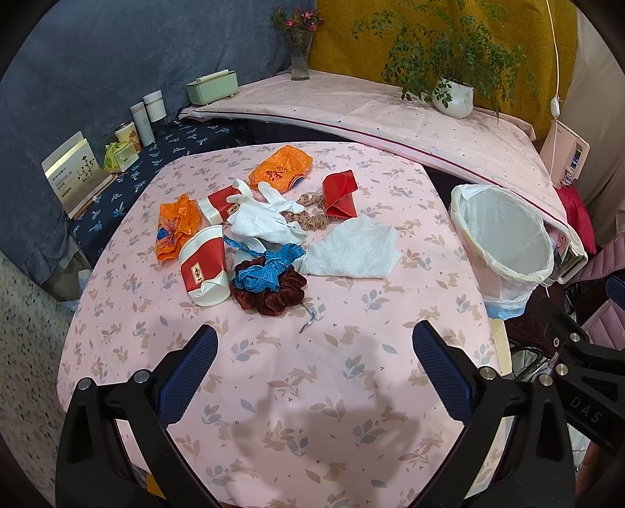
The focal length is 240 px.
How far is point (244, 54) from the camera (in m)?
0.843
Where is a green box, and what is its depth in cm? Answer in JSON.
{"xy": [209, 88], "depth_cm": 71.6}
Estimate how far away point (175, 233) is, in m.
0.358
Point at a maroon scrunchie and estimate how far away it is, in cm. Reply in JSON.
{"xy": [268, 302], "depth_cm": 26.4}
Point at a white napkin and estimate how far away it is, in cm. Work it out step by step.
Position in the image: (359, 249)
Endpoints: (311, 243), (394, 248)
Apparent size = √((394 - 311)² + (248 - 243)²) = 83 px
True size ≈ 11.3 cm
Depth = focal length × true size / apparent size = 240 × 11.3 / 83 = 32.7 cm
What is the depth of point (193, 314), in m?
0.280
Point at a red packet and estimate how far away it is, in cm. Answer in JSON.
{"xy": [339, 186], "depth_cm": 35.1}
